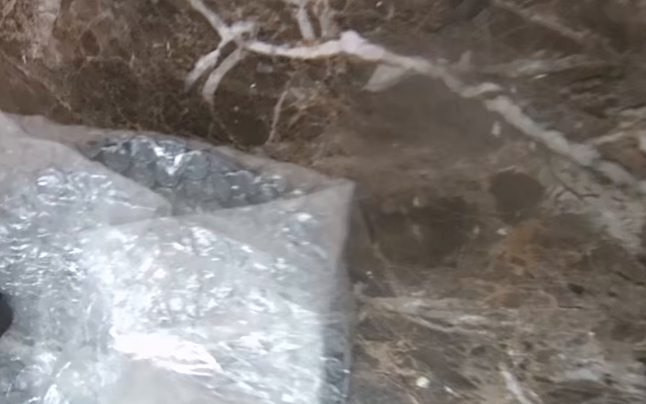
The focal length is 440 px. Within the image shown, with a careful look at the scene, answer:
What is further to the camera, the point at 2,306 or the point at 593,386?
the point at 593,386

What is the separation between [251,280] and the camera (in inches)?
5.83

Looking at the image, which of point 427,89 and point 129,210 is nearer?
point 129,210

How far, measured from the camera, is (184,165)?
0.147 m

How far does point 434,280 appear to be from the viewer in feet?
0.561

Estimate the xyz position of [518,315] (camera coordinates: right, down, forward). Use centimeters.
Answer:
(6.6, 3.8, 17.0)

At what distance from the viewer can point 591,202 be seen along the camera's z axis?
169 millimetres

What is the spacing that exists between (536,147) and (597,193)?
24mm

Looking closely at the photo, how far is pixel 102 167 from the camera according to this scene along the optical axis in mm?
143

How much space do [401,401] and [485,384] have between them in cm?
2.9

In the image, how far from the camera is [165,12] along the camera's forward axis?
173 mm

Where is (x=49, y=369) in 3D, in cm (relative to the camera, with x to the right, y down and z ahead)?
(-10.7, 6.2, 15.0)

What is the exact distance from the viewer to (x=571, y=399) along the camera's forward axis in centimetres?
17.0

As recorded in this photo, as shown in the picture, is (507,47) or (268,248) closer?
(268,248)

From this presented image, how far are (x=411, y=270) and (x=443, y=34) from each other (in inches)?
3.06

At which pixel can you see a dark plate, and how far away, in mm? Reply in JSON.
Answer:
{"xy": [184, 169], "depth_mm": 147}

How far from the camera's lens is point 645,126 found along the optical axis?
0.553 feet

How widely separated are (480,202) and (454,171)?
0.044 feet
